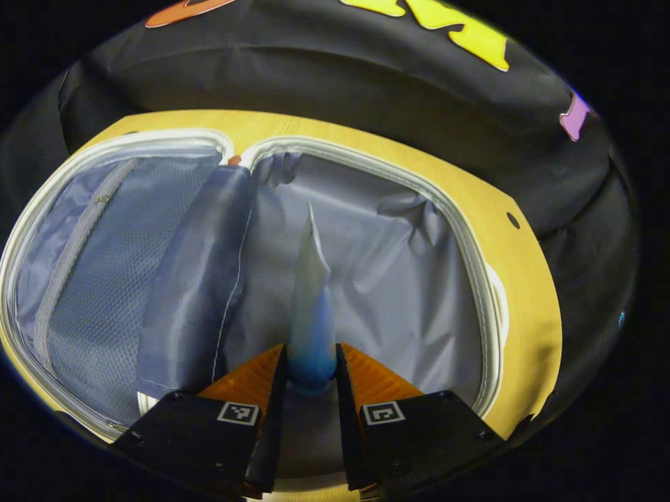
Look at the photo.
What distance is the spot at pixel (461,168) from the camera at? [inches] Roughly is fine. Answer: approx. 18 inches
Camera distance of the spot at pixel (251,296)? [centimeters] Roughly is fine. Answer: approx. 14 centimeters
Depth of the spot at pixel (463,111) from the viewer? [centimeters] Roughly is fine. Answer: approx. 31 centimeters
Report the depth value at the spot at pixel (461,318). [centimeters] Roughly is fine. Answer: approx. 15 centimeters
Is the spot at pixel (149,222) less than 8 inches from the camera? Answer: yep
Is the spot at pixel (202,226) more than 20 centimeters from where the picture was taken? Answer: nope
